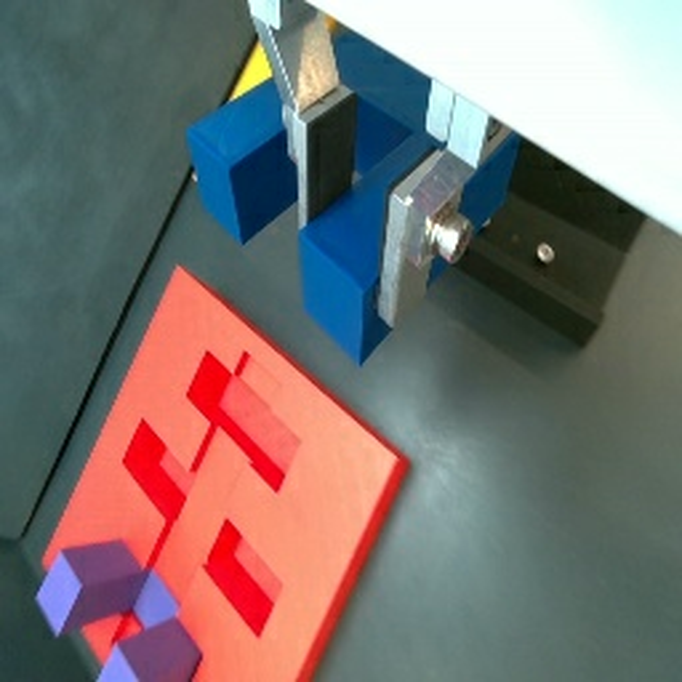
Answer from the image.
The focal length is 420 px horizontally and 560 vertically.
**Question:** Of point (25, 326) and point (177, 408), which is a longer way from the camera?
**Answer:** Of the pair point (25, 326) and point (177, 408), the one farther out is point (25, 326).

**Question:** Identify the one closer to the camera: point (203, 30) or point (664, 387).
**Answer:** Checking point (203, 30) against point (664, 387), the one with less depth is point (664, 387).

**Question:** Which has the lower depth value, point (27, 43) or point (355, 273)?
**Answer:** Between point (27, 43) and point (355, 273), the one more in the foreground is point (355, 273).

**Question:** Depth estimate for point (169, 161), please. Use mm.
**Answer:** From the lens, point (169, 161) is about 439 mm away.

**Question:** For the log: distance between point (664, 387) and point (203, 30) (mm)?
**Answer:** The straight-line distance between point (664, 387) and point (203, 30) is 470 mm.

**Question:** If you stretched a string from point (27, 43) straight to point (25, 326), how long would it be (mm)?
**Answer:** The straight-line distance between point (27, 43) and point (25, 326) is 198 mm.

